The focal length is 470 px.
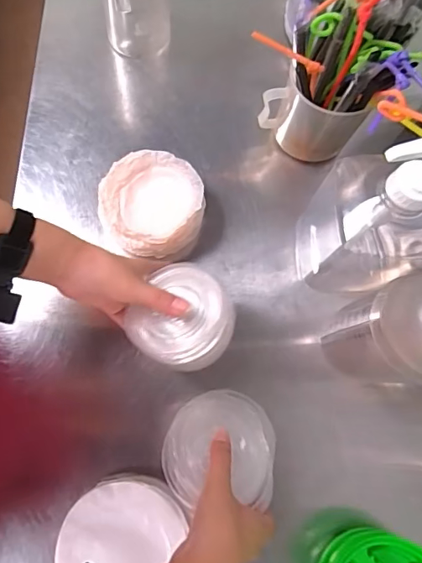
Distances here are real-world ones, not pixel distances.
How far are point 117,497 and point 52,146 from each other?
1.496 feet

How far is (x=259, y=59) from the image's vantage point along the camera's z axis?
0.68m

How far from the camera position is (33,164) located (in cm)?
63.8

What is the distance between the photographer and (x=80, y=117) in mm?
659

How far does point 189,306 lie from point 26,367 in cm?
25.9

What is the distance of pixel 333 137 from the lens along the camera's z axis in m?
0.61

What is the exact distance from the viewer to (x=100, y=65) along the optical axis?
27.05 inches

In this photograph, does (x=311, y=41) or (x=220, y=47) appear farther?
(x=220, y=47)

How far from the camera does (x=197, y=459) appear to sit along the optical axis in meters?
0.53

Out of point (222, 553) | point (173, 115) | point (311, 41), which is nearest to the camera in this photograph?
point (222, 553)

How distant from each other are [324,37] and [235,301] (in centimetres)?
33.7

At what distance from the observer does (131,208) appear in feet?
1.97

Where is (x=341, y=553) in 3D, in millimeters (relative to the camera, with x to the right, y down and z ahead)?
(125, 263, 542)

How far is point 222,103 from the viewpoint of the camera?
67.2cm

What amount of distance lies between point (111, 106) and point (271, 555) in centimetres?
64.5

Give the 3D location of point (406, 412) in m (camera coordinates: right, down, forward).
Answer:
(0.270, 0.176, 0.748)

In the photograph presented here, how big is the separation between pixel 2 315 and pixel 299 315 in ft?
1.21

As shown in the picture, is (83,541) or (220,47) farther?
(220,47)

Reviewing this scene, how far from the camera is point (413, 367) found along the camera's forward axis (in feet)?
1.36

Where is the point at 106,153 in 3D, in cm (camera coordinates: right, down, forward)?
(-15.0, -18.5, 65.0)

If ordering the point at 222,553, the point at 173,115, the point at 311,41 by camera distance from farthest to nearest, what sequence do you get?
1. the point at 173,115
2. the point at 311,41
3. the point at 222,553

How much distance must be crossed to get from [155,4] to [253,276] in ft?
1.51

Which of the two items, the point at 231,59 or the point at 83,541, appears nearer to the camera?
the point at 83,541
